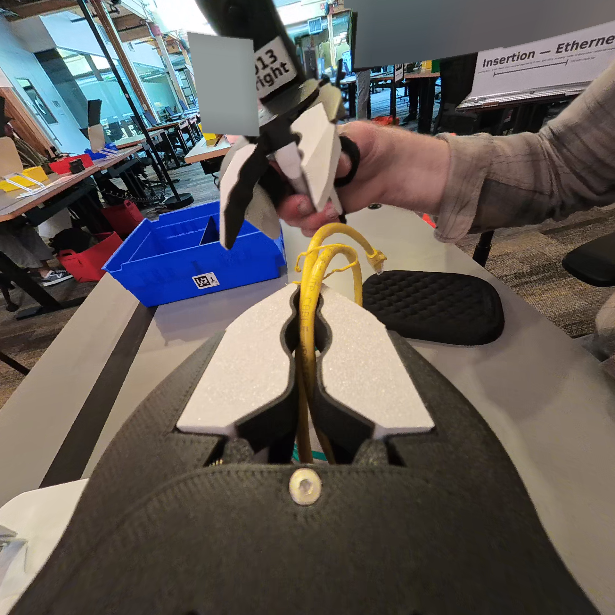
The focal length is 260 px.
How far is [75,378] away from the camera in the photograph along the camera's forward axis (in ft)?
1.297

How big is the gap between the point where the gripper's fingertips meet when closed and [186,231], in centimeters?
56.2

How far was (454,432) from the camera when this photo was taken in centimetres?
6.2

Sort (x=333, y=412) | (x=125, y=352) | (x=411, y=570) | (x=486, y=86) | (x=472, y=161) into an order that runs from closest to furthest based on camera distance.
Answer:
(x=411, y=570), (x=333, y=412), (x=472, y=161), (x=125, y=352), (x=486, y=86)

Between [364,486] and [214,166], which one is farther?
[214,166]

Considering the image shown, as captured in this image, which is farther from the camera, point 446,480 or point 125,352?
point 125,352

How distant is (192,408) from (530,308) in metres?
0.421

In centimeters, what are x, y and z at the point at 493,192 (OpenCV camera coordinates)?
(19.7, -12.2, 27.4)

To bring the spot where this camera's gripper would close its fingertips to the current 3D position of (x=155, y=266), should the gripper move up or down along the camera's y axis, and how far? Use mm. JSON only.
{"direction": "up", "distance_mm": 58}

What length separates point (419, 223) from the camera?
54.8cm

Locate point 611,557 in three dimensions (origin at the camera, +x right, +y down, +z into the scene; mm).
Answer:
(208, 171, 176)

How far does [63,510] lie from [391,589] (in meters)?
0.371

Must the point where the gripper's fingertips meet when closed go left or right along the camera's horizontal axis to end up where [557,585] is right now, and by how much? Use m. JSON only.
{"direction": "right", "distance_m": 0.040}

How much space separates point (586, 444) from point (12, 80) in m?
8.045

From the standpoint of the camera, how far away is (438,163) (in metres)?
0.255

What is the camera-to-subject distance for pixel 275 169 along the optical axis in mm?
224

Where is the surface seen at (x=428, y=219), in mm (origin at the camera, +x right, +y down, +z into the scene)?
(303, -221, 646)

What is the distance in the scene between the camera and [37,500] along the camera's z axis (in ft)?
0.878

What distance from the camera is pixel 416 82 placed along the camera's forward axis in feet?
12.035

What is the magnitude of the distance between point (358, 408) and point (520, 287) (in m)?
1.698

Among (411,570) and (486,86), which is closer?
(411,570)

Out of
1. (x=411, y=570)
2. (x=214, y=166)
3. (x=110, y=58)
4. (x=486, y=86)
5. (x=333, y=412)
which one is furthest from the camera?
(x=110, y=58)

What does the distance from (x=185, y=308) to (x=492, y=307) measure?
0.482 metres

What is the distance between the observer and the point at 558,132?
0.889 ft

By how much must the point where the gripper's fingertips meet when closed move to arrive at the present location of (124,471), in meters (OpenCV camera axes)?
(-0.039, 0.045, -0.088)

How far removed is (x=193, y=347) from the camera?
1.306 ft

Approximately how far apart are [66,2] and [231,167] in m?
8.378
